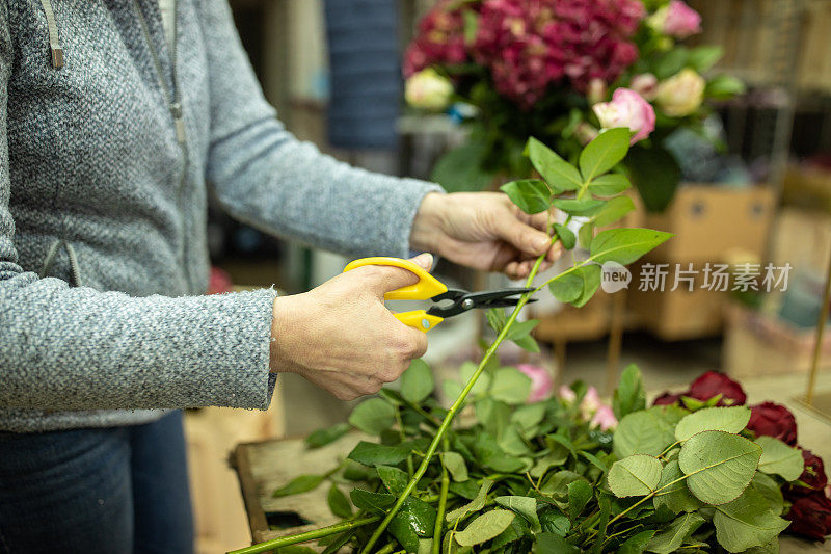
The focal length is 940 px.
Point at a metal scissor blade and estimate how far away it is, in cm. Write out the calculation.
Location: (476, 300)
Edge pixels: (427, 310), (533, 289)
Size in the image = √((533 − 427)² + (310 − 289)²) = 108 px
Physical size ≈ 9.4 cm
Distance = focal length × physical size ÷ size in the image = 940 × 9.4 ÷ 108 = 81.8 cm
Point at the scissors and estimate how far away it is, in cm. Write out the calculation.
Location: (437, 294)
Edge pixels: (344, 271), (533, 300)
Size in the image = √((533 − 344)² + (300 − 271)²) = 191 px
Physical size ≈ 16.2 cm
Distance = focal length × physical size ÷ size in the image = 940 × 16.2 ÷ 191 = 79.7 cm
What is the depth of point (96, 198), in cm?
79.4
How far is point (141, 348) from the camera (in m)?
0.67
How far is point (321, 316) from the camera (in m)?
0.69
